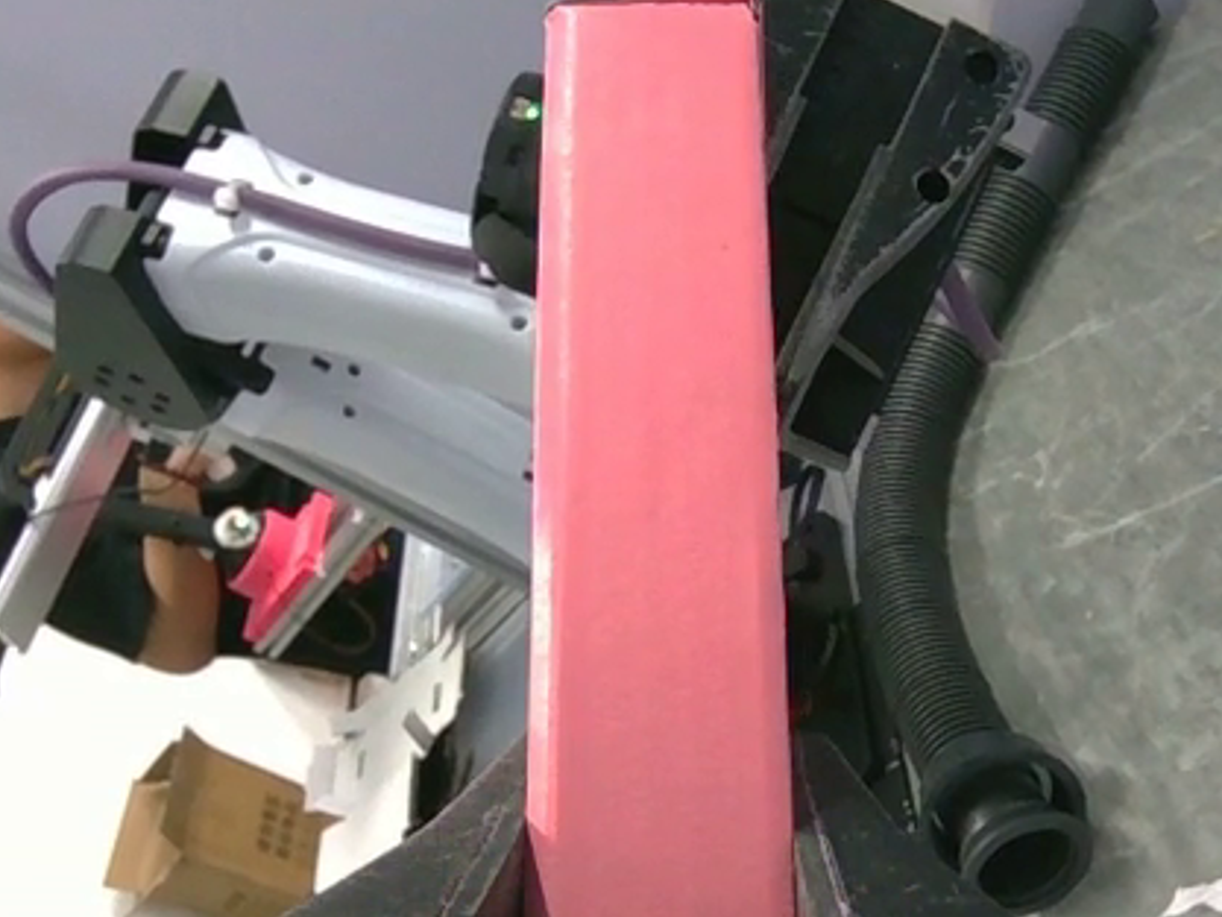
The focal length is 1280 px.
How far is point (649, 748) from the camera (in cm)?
11.1
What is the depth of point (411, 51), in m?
0.74
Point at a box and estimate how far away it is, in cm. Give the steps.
Location: (215, 851)
Opposite edges: (199, 913), (243, 764)
Size in the image = √((243 − 199)² + (913 − 764)²) = 155 px
Actual size ≈ 32.7 cm
Depth = focal length × actual size / size in the image = 1280 × 32.7 / 155 = 270.0 cm
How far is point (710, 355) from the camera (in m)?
0.13
